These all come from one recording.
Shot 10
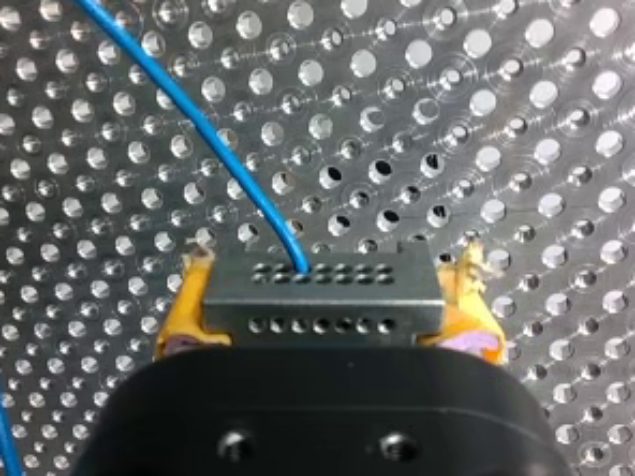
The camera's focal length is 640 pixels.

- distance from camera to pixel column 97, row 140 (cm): 27
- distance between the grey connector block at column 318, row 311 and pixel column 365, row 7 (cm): 15
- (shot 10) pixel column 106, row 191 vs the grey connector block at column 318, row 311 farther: pixel column 106, row 191
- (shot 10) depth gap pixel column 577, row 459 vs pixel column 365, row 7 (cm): 4
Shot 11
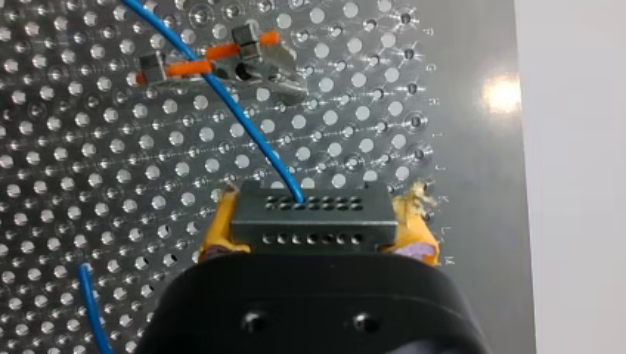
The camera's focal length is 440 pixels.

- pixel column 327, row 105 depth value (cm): 27
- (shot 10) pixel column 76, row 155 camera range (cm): 28
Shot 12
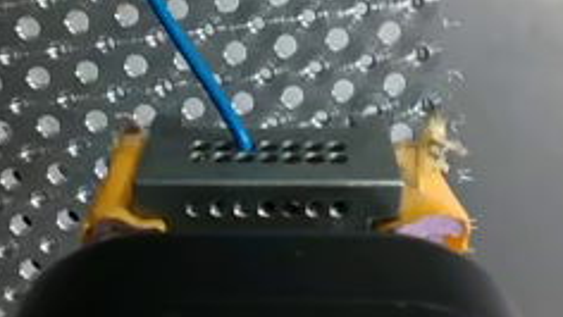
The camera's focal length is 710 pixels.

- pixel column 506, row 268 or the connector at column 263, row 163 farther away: pixel column 506, row 268
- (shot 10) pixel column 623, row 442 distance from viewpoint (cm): 26
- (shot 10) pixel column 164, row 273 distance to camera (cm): 29
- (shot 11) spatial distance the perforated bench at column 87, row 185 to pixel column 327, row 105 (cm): 17
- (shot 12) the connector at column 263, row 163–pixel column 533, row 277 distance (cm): 21
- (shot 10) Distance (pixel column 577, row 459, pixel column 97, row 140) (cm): 24
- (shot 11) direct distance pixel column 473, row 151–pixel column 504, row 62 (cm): 5
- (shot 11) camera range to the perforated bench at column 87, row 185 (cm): 30
